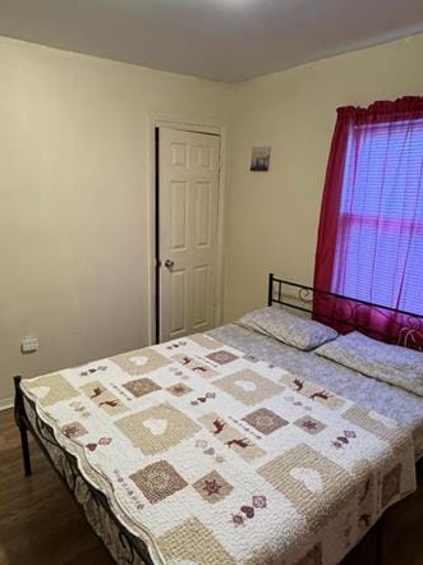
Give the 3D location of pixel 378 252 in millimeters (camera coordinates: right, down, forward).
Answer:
(1137, -209, 2696)

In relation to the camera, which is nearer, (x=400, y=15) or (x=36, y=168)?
(x=400, y=15)

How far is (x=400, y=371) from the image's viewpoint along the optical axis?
7.23 feet

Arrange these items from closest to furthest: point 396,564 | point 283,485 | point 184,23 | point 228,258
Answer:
point 283,485 → point 396,564 → point 184,23 → point 228,258

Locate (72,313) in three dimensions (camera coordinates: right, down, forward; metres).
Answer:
(-1.12, 0.24, 3.12)

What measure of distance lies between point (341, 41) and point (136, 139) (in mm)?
1626

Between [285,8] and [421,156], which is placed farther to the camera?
[421,156]

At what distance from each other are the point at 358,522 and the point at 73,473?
1.11m

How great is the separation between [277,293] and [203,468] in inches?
86.1

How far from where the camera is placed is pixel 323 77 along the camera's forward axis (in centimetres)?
288

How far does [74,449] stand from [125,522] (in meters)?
0.43

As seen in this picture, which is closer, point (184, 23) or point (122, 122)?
point (184, 23)

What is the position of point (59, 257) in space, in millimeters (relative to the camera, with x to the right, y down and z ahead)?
(-1164, -195, 2967)

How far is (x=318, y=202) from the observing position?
3.07m

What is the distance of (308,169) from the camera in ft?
10.2

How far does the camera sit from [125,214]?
10.6ft

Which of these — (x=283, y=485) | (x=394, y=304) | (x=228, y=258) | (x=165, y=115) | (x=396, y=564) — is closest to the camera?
(x=283, y=485)

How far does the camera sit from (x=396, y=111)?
97.1 inches

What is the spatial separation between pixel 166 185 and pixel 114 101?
78cm

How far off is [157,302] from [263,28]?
89.8 inches

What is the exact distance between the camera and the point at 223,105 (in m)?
3.60

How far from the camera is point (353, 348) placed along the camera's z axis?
8.11 ft

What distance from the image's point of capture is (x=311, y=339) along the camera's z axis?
2665mm
